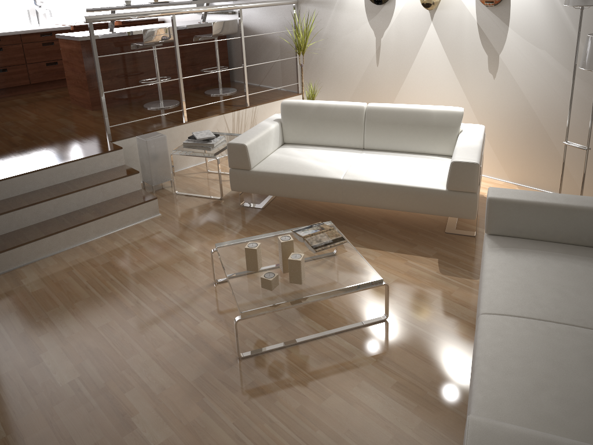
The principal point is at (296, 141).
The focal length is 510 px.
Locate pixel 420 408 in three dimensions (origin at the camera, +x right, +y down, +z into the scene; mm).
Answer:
(506, 1094, 2075)

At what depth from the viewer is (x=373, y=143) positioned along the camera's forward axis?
3.96 metres

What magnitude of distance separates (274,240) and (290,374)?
2.72 ft

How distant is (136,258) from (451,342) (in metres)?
2.02

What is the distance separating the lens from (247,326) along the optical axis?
2624mm

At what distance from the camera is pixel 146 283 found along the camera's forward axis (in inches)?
120

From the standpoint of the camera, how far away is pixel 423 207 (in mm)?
3314

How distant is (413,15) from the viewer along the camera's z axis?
4.51 meters

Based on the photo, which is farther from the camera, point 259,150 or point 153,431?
point 259,150

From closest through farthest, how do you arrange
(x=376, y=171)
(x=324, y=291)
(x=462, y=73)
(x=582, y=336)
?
(x=582, y=336)
(x=324, y=291)
(x=376, y=171)
(x=462, y=73)

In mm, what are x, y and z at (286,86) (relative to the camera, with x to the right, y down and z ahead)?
(-113, -646, 5991)

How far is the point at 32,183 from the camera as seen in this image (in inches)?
147

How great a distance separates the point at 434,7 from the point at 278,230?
2.30 meters

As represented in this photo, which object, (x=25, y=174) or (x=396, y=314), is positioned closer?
(x=396, y=314)

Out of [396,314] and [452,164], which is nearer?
[396,314]

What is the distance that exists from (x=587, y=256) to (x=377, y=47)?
2958mm

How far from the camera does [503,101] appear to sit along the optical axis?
4.10 meters

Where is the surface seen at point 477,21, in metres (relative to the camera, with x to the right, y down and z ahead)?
(1.46, -0.97, 4.10)

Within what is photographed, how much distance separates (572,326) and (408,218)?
181cm

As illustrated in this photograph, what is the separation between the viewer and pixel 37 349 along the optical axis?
8.30ft

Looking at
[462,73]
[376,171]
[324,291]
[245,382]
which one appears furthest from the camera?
[462,73]

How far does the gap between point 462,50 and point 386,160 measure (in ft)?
4.20

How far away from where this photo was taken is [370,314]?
2.67m
